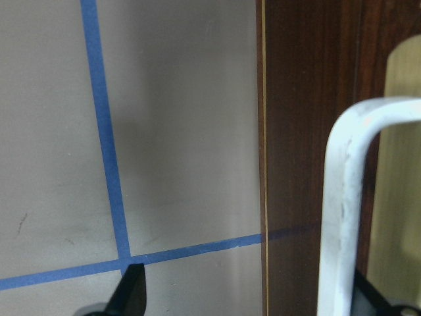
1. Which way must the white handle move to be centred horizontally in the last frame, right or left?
left
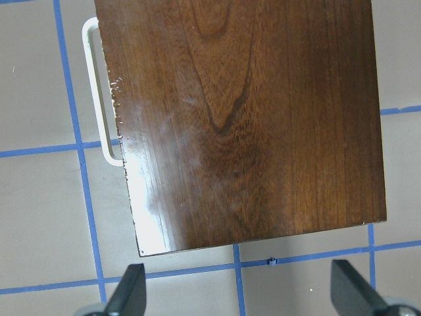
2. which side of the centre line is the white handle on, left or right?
left
